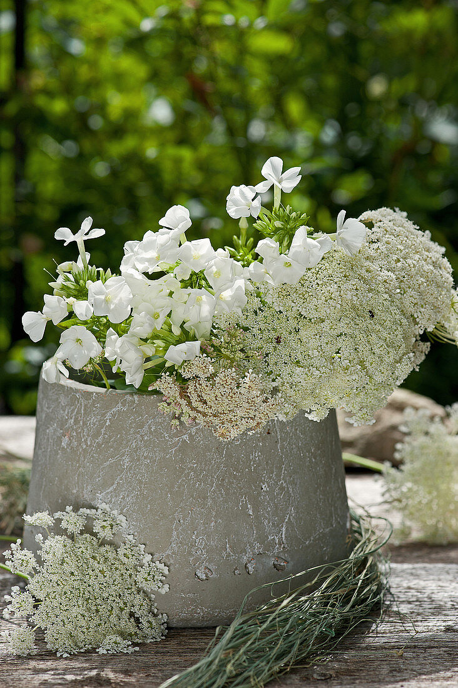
Operator: Okay, the green stem at (363, 461) versus point (129, 436): which one's closer to the camera?
Robot: Point (129, 436)
Operator: Where along the depth axis is the white phlox flower at (126, 356), counting from the camera? Measure in centimetres.
Robot: Roughly 52.4 cm
Operator: depth of the gray stone pot
Measure in centimetres.
Robot: Roughly 55.3 cm
Operator: what is distance between the green stem at (363, 461) and the white phlox flower at (126, 356)
Measure in centimetres.
Robot: Roughly 32.2 cm
